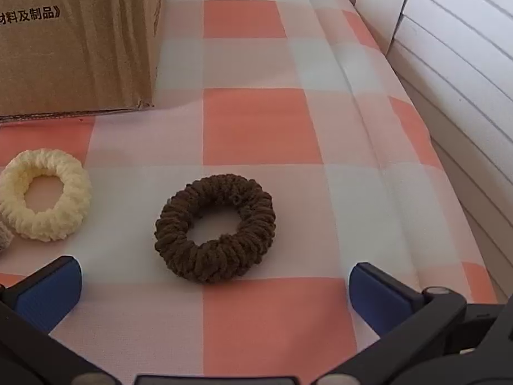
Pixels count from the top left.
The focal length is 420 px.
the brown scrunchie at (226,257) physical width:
0.05 m.
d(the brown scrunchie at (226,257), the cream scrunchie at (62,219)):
0.07 m.
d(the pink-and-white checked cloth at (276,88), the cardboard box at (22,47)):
0.14 m.
